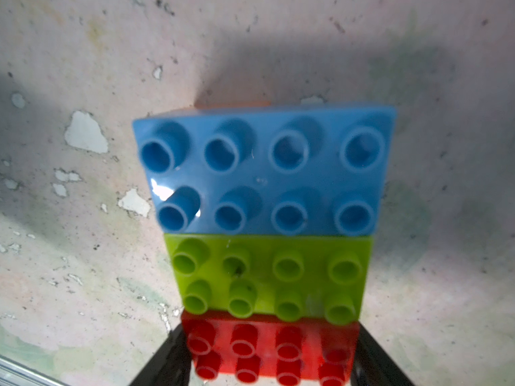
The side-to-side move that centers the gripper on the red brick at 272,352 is 3 mm right.
